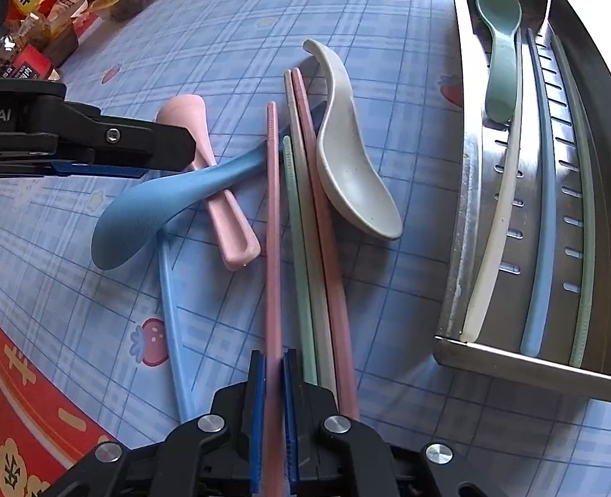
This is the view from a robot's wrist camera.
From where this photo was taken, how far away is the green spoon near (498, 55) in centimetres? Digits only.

13.8

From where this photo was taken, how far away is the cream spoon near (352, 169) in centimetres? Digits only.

13.5

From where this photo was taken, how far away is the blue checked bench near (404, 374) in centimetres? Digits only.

11.5

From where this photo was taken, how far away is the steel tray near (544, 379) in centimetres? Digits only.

6.9

